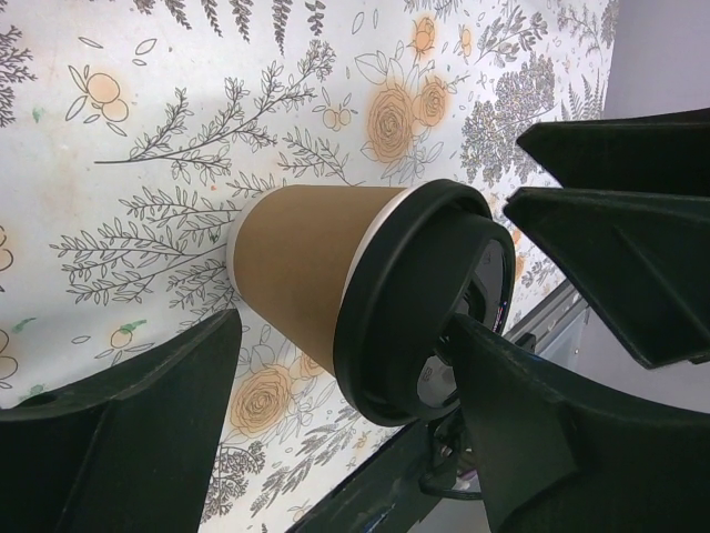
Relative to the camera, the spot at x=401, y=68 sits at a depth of 24.7 cm.
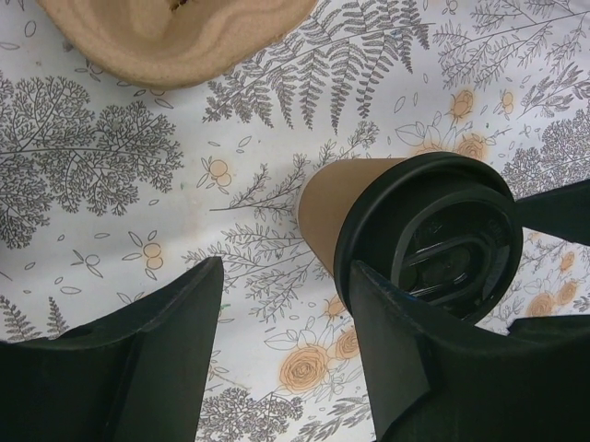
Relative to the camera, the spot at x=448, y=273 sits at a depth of 15.3 cm.
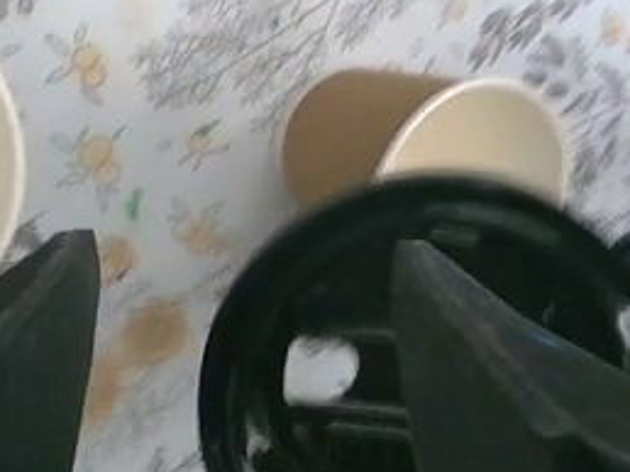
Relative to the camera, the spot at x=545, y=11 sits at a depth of 44.9 cm.
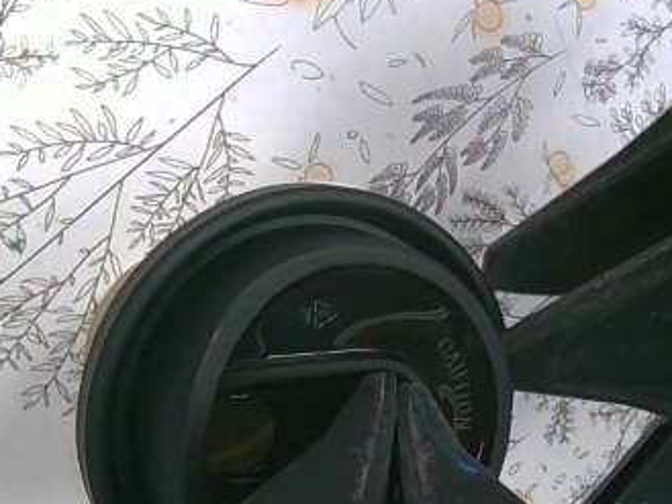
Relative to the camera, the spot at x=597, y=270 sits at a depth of 18.1 cm.
